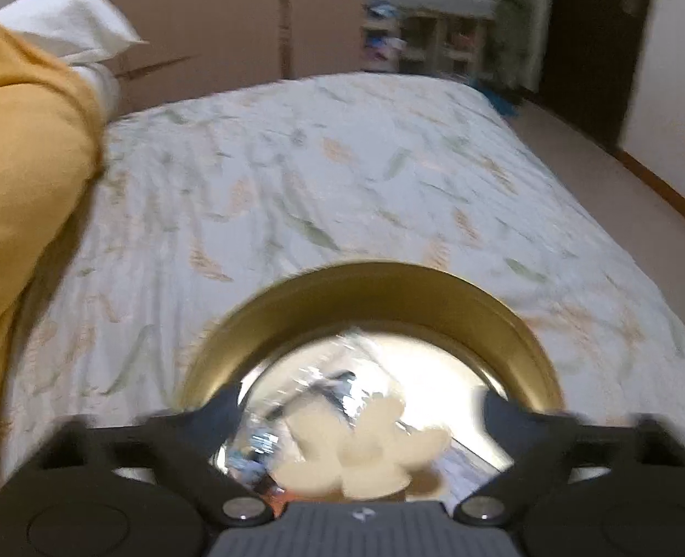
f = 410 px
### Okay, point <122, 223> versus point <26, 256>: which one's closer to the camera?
point <26, 256>

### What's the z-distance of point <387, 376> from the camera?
331 mm

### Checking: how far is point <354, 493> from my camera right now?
217 mm

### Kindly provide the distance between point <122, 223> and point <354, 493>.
474 mm

